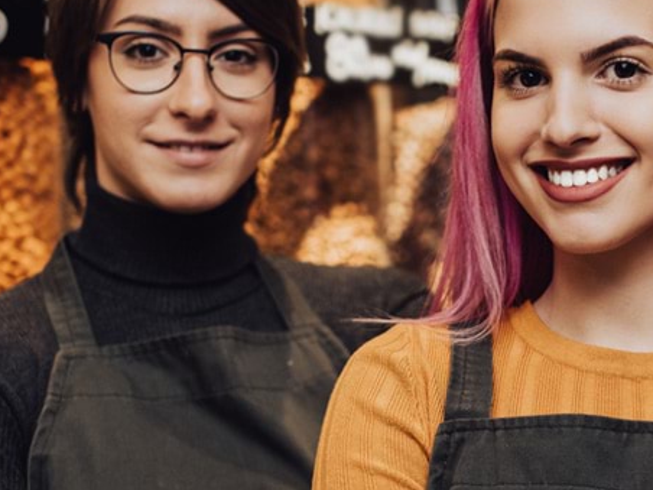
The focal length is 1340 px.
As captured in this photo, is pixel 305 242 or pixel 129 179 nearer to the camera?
pixel 129 179

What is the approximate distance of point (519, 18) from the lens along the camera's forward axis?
43.8 inches

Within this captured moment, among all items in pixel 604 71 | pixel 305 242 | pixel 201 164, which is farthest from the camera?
pixel 305 242

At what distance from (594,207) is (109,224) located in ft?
2.30

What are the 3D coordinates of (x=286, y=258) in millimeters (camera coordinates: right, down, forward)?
(-53, 17, 1806)

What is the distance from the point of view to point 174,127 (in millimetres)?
1524

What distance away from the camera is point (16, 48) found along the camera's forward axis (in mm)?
1680

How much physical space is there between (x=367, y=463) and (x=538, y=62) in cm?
36

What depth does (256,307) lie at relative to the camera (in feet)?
5.42

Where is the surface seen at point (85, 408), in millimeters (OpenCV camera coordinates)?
(-252, 171, 1432)

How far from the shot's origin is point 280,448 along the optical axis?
1493 millimetres

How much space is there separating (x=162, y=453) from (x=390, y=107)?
2.75 feet

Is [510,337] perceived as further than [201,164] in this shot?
No

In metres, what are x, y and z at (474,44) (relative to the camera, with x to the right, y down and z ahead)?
(0.14, -0.18, 1.22)

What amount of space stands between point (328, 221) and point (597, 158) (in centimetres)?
97

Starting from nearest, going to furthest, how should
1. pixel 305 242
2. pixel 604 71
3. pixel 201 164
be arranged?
1. pixel 604 71
2. pixel 201 164
3. pixel 305 242

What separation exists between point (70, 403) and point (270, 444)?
0.22 m

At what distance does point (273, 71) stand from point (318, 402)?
40 centimetres

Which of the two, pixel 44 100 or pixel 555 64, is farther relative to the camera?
pixel 44 100

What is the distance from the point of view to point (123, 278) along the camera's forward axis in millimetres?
1597

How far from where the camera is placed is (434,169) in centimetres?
210

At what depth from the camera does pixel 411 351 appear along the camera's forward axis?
116 cm

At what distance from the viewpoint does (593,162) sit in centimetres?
107
